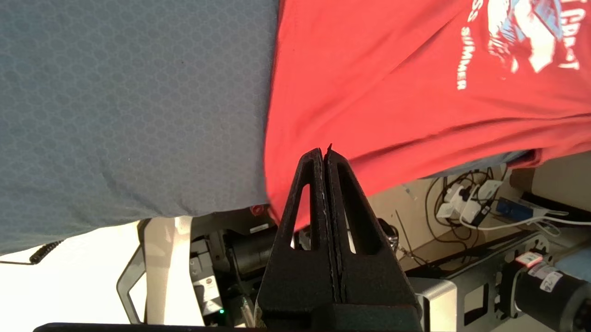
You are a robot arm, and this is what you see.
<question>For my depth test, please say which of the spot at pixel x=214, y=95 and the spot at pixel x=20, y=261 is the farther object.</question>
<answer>the spot at pixel x=20, y=261</answer>
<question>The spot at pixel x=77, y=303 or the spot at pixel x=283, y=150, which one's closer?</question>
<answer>the spot at pixel x=283, y=150</answer>
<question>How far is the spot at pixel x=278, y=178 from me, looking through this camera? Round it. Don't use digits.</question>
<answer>ten inches</answer>
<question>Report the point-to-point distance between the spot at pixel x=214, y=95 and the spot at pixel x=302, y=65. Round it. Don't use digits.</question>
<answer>three inches</answer>
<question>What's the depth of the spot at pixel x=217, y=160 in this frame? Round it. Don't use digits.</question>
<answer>nine inches</answer>
